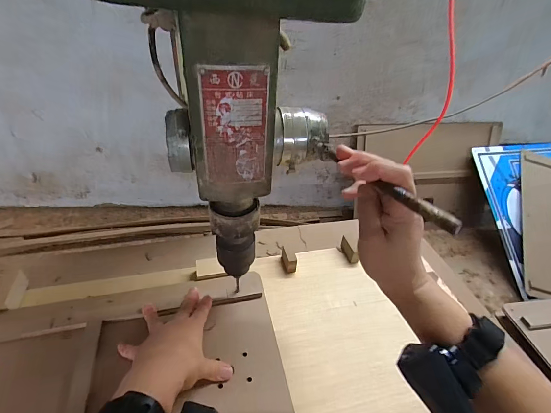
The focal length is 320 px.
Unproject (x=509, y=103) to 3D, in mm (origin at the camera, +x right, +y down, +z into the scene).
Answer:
(879, -388, 1184)

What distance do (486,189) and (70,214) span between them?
160.8 centimetres

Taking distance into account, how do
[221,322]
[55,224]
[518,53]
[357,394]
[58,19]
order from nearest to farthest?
1. [357,394]
2. [221,322]
3. [58,19]
4. [518,53]
5. [55,224]

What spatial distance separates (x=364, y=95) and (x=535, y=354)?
0.884 meters

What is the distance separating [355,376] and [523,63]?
4.078 ft

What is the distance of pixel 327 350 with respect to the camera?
450mm

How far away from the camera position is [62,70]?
101.5 centimetres

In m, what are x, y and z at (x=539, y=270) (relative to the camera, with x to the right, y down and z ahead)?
(1.023, 0.249, 1.220)

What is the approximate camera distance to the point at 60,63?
3.291 ft

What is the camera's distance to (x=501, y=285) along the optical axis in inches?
42.89

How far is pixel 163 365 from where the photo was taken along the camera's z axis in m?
0.299

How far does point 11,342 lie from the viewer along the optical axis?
0.397 meters

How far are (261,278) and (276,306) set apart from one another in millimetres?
58

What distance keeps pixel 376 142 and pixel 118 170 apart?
0.982 m

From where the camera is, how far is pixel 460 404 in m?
0.249

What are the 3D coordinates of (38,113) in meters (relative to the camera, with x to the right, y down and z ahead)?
(-0.815, -0.320, 1.084)

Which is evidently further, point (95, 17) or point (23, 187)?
point (23, 187)

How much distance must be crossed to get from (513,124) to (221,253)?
130.9 cm

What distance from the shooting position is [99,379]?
0.372 meters

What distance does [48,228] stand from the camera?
1.198 metres

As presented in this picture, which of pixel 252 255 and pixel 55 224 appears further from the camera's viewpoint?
pixel 55 224

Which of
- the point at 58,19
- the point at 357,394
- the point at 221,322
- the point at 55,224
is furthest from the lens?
the point at 55,224

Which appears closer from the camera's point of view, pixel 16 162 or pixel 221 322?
pixel 221 322
